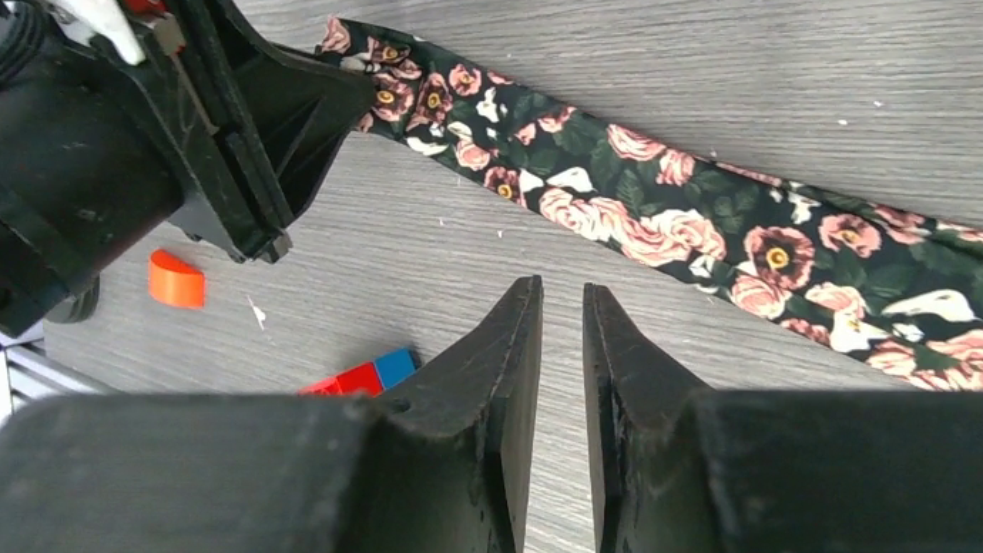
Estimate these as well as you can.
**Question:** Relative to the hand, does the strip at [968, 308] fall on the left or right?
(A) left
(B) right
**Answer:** B

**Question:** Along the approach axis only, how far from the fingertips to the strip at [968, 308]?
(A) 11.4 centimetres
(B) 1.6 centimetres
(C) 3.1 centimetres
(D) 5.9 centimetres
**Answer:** B

